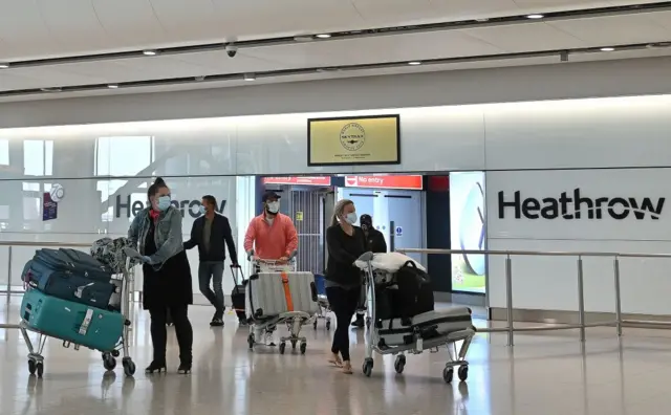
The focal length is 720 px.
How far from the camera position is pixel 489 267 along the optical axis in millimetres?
11062

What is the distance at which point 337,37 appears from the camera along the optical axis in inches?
345

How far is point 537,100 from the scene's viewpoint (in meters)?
10.7

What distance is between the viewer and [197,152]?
1285 centimetres

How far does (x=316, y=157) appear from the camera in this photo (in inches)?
474

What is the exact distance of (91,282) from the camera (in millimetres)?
5867

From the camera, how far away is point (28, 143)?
46.2 feet

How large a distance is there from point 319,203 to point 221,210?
179cm

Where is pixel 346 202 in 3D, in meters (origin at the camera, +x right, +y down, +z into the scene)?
(0.10, -0.04, 6.32)

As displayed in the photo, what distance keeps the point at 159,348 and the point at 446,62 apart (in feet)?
20.1

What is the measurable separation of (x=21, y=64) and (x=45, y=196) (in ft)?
13.5

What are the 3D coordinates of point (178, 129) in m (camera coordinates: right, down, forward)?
(-2.82, -1.40, 13.00)

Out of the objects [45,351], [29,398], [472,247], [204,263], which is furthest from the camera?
[472,247]

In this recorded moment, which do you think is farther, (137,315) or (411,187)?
(411,187)

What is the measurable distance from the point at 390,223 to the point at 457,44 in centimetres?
528

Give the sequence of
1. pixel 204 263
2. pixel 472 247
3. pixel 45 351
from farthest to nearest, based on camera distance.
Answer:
pixel 472 247 > pixel 204 263 > pixel 45 351

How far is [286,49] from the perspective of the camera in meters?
9.41

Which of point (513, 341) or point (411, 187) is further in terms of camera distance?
point (411, 187)

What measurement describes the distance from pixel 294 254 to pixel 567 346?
3.29 meters

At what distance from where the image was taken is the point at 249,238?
28.3 ft

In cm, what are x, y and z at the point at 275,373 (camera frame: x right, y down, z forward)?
(-51, 142, 617)

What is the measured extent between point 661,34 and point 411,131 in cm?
409

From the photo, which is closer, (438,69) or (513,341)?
(513,341)
